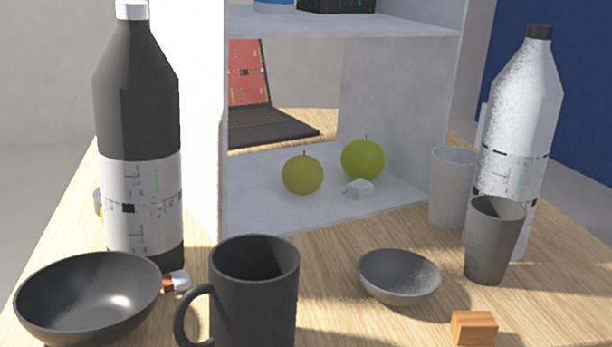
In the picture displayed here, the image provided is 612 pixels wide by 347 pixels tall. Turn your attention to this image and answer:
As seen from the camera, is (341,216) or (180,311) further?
(341,216)

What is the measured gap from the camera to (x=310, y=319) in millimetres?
572

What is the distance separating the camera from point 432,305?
60.4cm

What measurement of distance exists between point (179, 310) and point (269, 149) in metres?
0.607

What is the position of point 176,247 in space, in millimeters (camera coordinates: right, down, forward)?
(-151, 87, 620)

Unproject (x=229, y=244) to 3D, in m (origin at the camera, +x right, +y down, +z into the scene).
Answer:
(-0.074, 0.068, 0.511)

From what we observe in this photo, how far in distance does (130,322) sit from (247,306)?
0.119 meters

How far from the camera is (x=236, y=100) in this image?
1.237 metres

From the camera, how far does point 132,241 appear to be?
0.585 meters

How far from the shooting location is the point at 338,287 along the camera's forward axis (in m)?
0.628

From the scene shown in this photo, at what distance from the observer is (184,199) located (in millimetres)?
803

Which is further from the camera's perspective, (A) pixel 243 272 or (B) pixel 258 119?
(B) pixel 258 119

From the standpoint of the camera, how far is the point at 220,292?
1.510 ft

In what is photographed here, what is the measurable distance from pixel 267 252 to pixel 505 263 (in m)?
0.306

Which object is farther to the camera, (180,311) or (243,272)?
(243,272)

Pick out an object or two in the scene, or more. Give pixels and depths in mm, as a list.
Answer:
- cup (491, 237): 612 mm
- mug (247, 307): 455 mm
- plug (176, 281): 598 mm
- block (473, 328): 535 mm

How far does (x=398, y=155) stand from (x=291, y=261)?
0.464 meters

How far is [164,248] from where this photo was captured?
603mm
